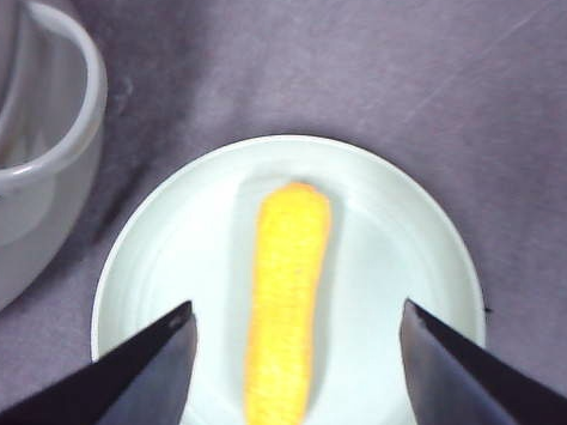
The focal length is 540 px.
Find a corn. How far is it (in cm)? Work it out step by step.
Pixel: (294, 214)
Edge pixels: (253, 313), (312, 320)
Apparent size = √((312 - 253)² + (320 - 313)²) = 59 px
Real size ≈ 3.0 cm
Depth = focal length × real size / apparent size = 540 × 3.0 / 59 = 27.5 cm
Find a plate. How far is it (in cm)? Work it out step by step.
Pixel: (183, 248)
Edge pixels: (92, 317), (483, 317)
Apparent size = 483 - 92 = 391 px
Real size ≈ 20.1 cm
Depth = focal length × real size / apparent size = 540 × 20.1 / 391 = 27.8 cm
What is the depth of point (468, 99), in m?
0.33
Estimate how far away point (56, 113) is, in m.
0.22
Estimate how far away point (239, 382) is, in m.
0.29
